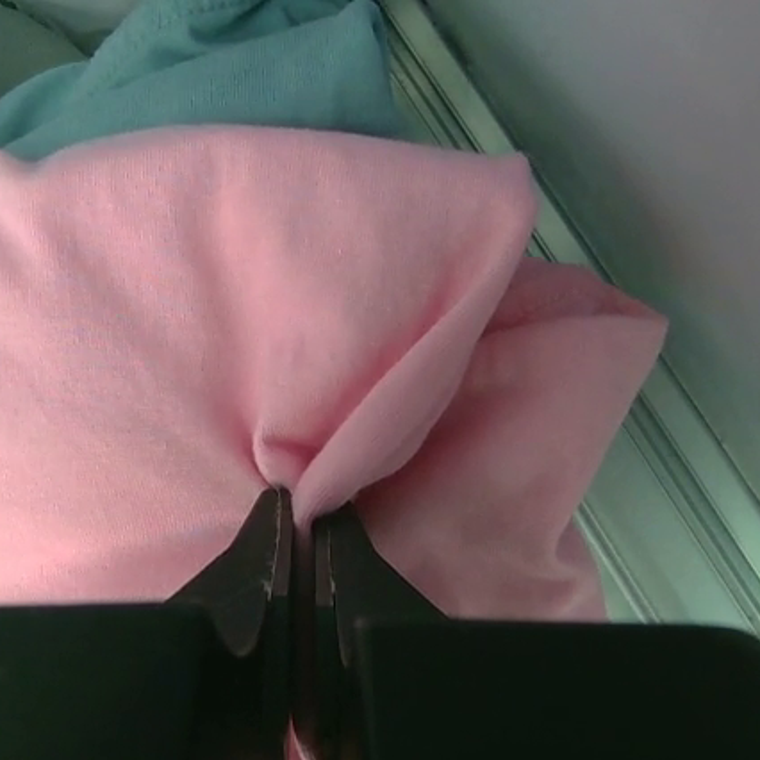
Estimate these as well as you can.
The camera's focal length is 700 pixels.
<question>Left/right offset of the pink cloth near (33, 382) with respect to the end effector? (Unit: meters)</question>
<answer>0.054 m left.</answer>
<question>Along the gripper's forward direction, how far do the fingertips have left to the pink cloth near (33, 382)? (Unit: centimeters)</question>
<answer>~1.3 cm.</answer>
